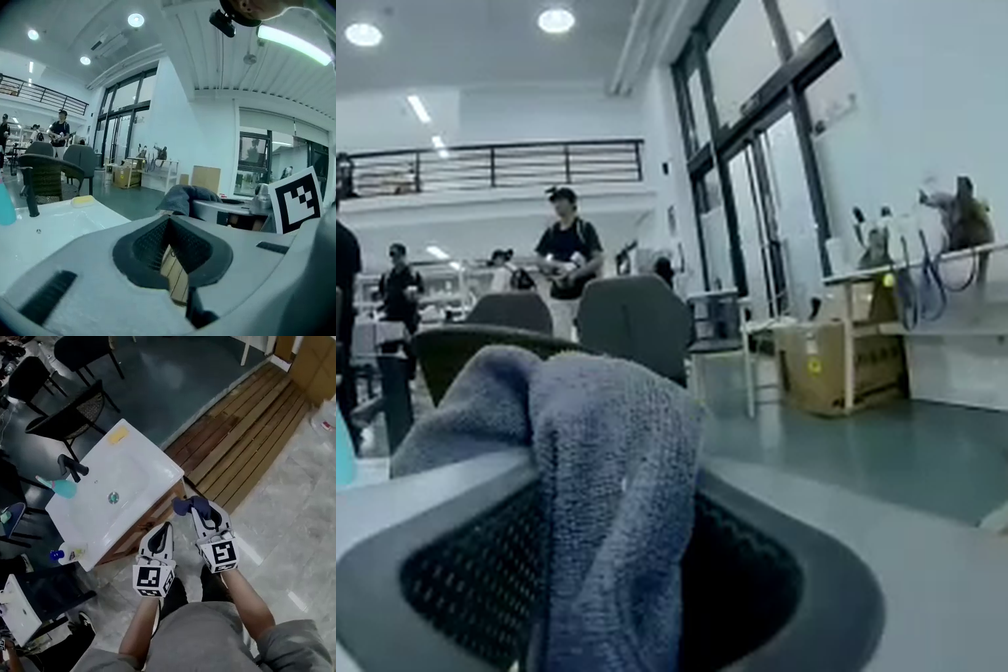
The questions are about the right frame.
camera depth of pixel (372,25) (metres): 3.55
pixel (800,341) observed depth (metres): 2.27
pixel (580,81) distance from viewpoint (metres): 5.91
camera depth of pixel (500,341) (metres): 0.75
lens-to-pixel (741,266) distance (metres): 4.73
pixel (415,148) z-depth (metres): 5.09
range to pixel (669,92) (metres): 5.39
